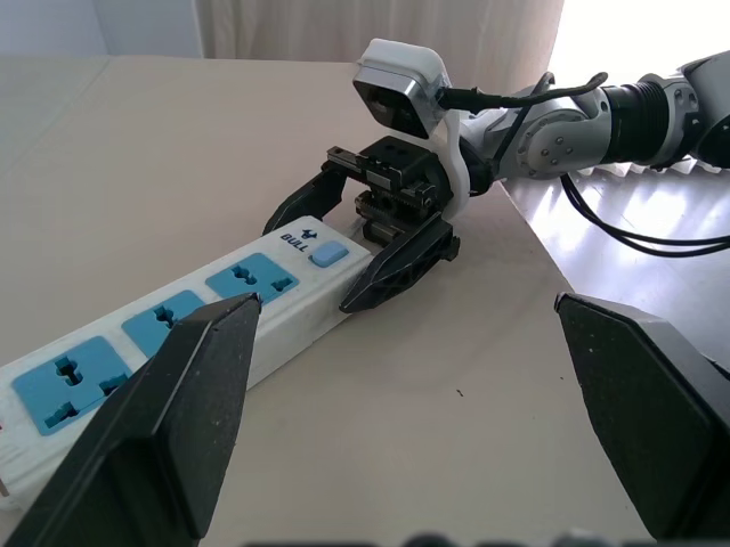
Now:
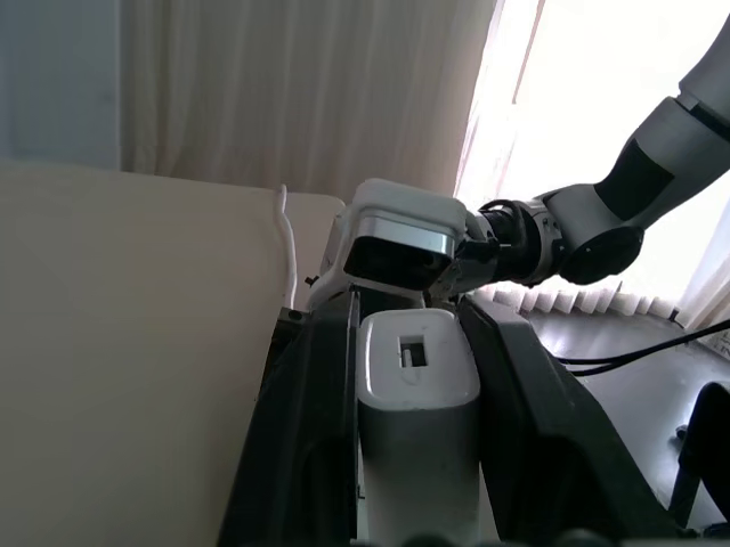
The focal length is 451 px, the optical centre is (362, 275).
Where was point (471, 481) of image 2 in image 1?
on the gripper
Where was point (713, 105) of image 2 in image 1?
out of view
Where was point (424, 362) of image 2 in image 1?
on the gripper
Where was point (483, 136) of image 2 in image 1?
out of view
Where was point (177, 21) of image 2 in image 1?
out of view
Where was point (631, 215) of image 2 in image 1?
out of view
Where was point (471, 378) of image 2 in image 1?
on the gripper
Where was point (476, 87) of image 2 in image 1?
out of view
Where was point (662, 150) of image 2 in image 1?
out of view
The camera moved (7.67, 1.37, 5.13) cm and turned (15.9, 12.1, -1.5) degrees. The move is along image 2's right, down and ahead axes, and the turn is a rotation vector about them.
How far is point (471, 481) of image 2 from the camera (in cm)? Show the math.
Same point in image 1: it moves with the camera, so can't triangulate
Depth: about 7.9 cm
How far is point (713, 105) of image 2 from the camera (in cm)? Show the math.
Same point in image 1: out of view, so can't triangulate
Depth: about 25.5 cm
